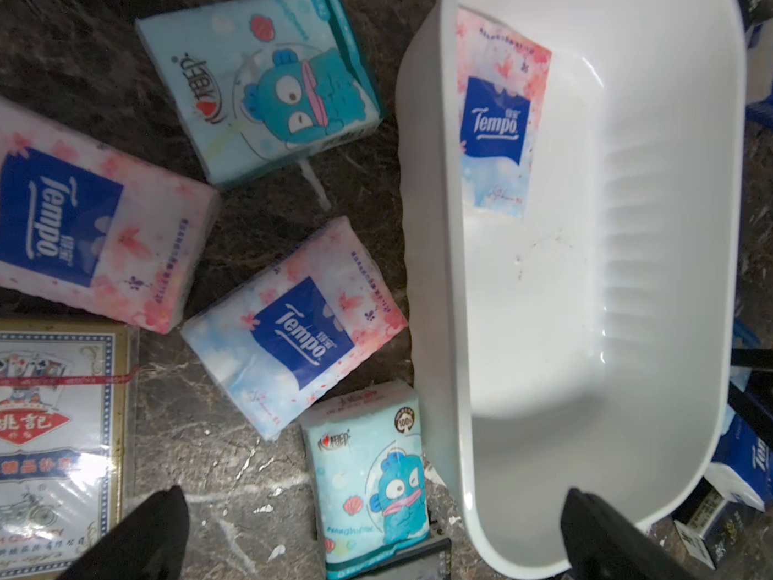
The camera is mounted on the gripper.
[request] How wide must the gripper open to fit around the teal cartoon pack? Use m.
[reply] about 0.050 meters
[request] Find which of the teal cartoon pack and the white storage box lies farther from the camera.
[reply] the white storage box
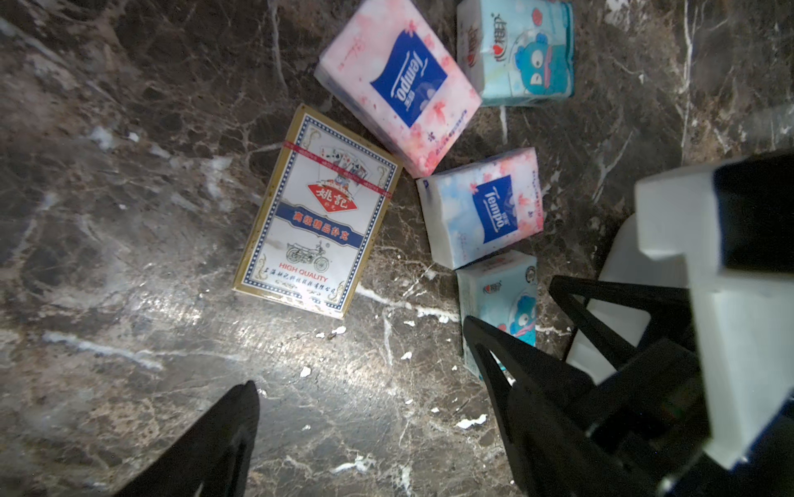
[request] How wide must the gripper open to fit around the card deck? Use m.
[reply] about 0.056 meters
